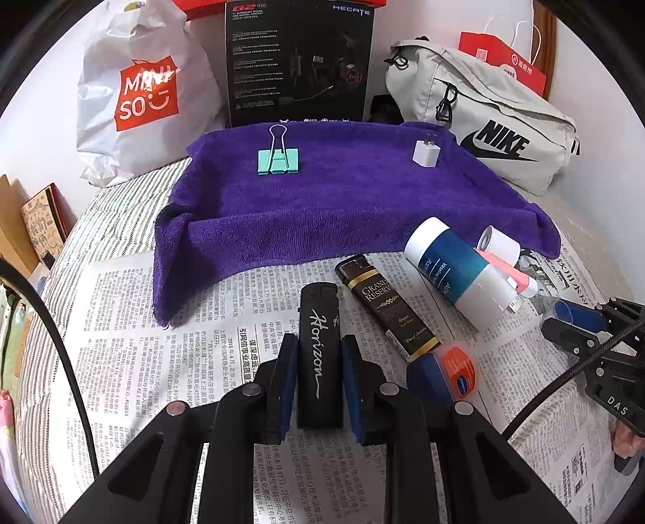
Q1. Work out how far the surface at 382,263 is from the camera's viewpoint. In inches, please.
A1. 6.5

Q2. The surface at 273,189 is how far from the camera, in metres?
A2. 0.214

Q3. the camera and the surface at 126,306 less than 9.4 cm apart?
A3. no

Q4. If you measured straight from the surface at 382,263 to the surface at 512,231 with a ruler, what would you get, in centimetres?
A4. 13.8

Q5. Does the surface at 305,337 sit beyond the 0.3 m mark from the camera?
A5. no

